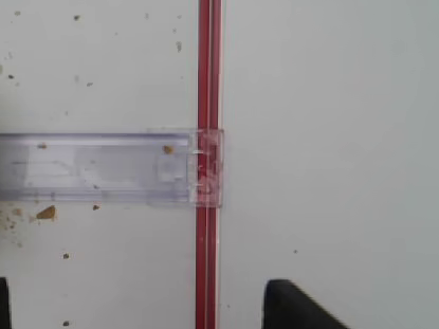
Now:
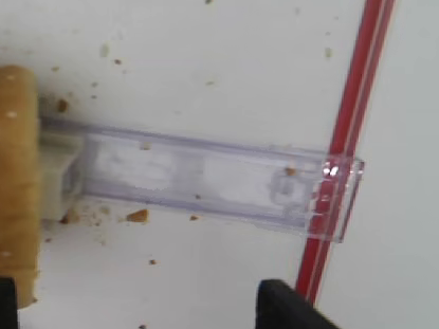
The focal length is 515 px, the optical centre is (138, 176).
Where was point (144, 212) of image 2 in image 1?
[51, 208]
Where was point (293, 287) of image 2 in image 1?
[195, 262]
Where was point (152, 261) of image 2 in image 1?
[66, 255]
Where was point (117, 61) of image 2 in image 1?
[10, 76]
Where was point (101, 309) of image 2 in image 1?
[26, 309]
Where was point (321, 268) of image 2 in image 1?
[215, 240]
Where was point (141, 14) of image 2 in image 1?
[23, 36]
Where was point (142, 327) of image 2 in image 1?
[66, 324]
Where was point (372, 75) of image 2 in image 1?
[218, 62]
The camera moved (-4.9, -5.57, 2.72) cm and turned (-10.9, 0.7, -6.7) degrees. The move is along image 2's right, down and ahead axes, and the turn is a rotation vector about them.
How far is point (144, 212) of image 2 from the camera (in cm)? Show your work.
In image 1: (51, 208)
Lens distortion: small
With the camera's turn undone = (51, 208) rotated by (10.9, -0.7, 6.7) degrees = (46, 99)
Shift in y = 99 - 212 = -113 px
Pixels from centre = 99 - 176 = -77 px
Depth = (focal length * move down - pixels from centre * move ahead) / shift = (515 * (-5.57) - (-77) * 2.72) / (-113) = (-2868.55 - (-209.44)) / (-113) = -2659.11 / (-113) = 23.5 cm
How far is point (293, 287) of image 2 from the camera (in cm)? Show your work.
In image 1: (195, 262)
Lens distortion: small
With the camera's turn undone = (195, 262) rotated by (10.9, -0.7, 6.7) degrees = (183, 169)
Shift in y = 169 - 287 = -118 px
Pixels from centre = 169 - 176 = -7 px
Depth = (focal length * move down - pixels from centre * move ahead) / shift = (515 * (-5.57) - (-7) * 2.72) / (-118) = (-2868.55 - (-19.04)) / (-118) = -2849.51 / (-118) = 24.1 cm
